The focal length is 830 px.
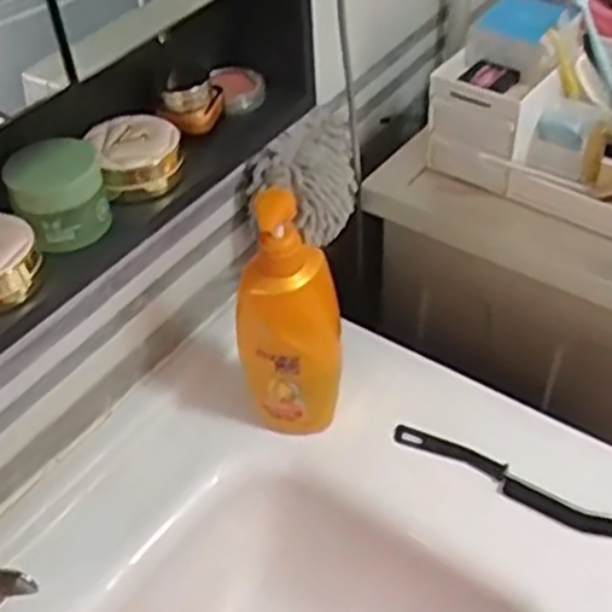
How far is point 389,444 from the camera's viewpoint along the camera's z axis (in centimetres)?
79.7

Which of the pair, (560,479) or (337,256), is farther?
(337,256)

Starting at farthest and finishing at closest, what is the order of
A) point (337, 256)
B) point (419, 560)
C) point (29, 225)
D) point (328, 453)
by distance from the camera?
point (337, 256) → point (328, 453) → point (419, 560) → point (29, 225)

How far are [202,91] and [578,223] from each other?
0.384 m

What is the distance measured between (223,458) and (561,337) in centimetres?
35.0

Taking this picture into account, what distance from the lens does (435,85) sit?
807mm

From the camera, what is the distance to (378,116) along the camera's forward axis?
3.369 feet

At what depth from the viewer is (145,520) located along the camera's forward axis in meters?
0.763

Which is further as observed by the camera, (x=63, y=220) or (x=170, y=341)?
(x=170, y=341)

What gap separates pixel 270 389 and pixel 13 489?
24.7cm

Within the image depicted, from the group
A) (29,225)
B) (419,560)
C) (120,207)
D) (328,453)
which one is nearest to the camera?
(29,225)

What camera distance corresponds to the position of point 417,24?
1.014 m

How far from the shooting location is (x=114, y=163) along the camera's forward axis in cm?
57.7

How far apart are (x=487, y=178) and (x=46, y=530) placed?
0.532 m

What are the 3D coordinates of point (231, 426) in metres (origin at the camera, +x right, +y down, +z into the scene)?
(-0.074, 0.119, 0.820)

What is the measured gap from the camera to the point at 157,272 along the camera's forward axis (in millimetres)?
792

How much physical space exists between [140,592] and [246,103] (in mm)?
427

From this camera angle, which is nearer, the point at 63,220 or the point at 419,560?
the point at 63,220

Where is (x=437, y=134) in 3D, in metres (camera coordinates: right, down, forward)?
(0.131, -0.171, 0.838)

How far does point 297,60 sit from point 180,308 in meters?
0.326

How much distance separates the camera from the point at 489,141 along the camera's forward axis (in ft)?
2.638

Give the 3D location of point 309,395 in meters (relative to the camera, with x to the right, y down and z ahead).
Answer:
(0.003, 0.082, 0.762)

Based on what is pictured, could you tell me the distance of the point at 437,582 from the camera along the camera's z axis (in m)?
0.714
